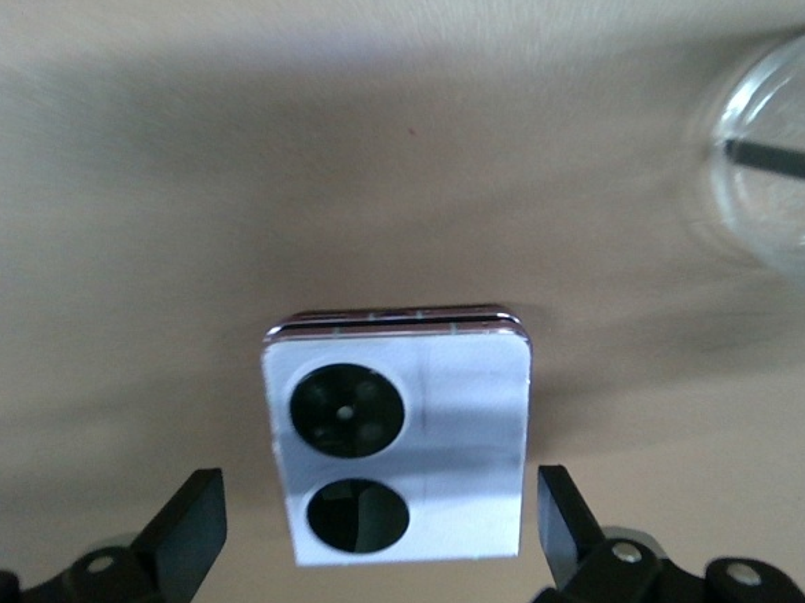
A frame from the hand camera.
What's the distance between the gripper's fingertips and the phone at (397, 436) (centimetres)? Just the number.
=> 2.1
